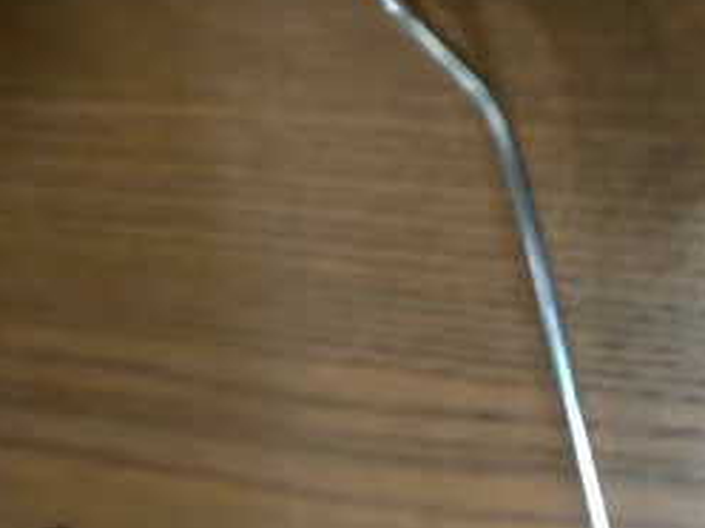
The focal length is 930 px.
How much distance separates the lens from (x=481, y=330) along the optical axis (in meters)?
0.136

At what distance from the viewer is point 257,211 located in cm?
13.9

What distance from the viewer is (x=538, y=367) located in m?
0.136

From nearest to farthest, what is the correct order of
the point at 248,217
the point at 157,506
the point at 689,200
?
the point at 689,200 < the point at 248,217 < the point at 157,506

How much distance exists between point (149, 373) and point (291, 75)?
0.060 metres

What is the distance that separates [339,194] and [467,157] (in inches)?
0.79

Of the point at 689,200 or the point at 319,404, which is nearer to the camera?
the point at 689,200

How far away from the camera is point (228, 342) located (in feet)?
0.498

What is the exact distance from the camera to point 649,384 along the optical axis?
131 millimetres

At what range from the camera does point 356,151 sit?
130 millimetres

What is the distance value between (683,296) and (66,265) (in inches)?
3.78

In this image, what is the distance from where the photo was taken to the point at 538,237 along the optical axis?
4.98 inches

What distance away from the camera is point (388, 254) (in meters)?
0.135

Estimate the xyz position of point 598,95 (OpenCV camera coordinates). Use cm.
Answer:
(3.2, -2.2, 11.5)

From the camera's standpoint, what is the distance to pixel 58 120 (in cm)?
14.3

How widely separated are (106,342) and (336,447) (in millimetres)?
42

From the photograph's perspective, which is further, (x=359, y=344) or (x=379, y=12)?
(x=359, y=344)

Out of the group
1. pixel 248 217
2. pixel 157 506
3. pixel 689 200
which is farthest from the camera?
pixel 157 506

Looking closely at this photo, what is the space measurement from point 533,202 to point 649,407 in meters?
0.036

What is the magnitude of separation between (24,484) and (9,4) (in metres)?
0.090

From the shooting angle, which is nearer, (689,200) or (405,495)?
(689,200)

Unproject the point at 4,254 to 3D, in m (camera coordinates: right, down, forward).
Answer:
(-0.055, -0.002, 0.158)

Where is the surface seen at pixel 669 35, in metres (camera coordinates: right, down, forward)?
(0.039, -0.028, 0.109)
